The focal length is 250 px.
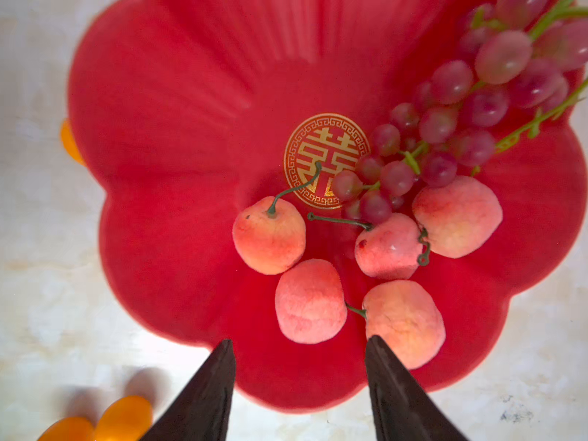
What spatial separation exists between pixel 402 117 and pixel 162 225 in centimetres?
15.0

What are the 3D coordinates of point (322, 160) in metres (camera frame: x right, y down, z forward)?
(0.019, -0.038, 0.165)

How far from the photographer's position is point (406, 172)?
13.0cm

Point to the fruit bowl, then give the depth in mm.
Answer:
(170,114), 137 mm

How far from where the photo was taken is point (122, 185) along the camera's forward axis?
125 millimetres

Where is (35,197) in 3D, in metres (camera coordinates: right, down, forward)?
(-0.173, -0.015, 0.169)

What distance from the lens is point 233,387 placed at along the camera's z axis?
0.314ft

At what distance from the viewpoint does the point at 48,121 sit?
16.2 cm

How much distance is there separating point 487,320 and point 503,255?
34 millimetres

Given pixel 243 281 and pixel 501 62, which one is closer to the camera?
pixel 501 62

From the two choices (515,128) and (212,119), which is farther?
(212,119)

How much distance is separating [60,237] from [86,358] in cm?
8.4

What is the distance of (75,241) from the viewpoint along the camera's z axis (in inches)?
6.85

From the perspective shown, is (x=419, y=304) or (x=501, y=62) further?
(x=419, y=304)

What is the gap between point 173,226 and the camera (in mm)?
143

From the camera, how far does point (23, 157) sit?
0.165 metres

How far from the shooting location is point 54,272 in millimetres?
177

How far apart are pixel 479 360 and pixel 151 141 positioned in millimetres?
206
